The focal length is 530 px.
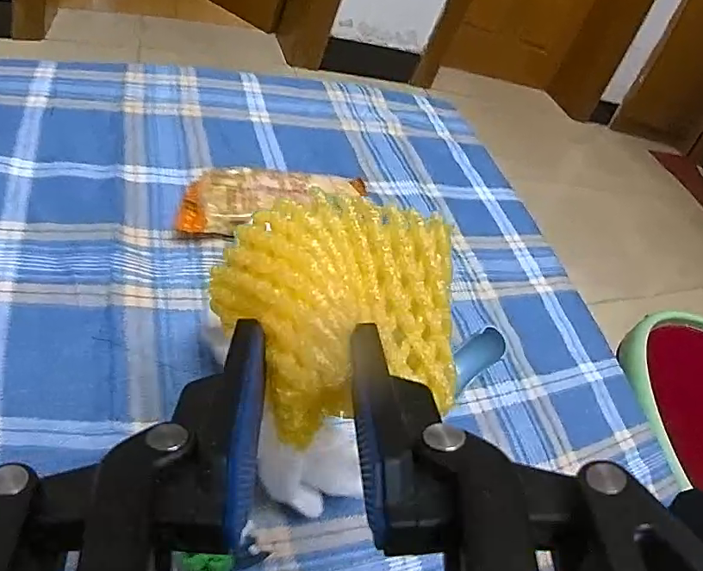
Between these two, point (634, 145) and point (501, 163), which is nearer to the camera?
point (501, 163)

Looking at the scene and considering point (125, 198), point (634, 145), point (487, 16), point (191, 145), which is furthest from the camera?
point (634, 145)

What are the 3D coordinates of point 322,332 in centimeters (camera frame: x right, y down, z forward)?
(-0.6, 1.1, 12.1)

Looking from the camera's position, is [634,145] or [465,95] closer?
[465,95]

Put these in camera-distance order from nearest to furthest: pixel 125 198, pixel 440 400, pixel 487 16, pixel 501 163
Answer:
pixel 440 400
pixel 125 198
pixel 501 163
pixel 487 16

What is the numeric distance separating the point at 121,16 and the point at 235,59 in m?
0.45

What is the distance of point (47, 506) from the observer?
65mm

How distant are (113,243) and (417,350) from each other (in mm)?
168

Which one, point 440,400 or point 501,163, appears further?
point 501,163

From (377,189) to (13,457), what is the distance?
0.842 ft

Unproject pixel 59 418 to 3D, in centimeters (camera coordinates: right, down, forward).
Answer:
(-10.9, 5.5, 17.7)

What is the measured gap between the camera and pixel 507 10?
184.6 cm

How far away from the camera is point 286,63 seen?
5.191 feet

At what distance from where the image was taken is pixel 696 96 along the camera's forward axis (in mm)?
2248

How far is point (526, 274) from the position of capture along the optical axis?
0.33m

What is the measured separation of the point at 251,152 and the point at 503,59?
2.06m

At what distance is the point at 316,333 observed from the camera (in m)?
0.12

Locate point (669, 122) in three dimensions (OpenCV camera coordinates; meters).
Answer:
(1.717, -0.788, 2.357)

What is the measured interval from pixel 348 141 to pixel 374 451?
30.2 cm

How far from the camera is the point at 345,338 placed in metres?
0.12

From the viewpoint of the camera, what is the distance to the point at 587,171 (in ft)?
6.00

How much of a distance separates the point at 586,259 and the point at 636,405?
4.126 feet

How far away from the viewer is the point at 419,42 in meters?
1.65
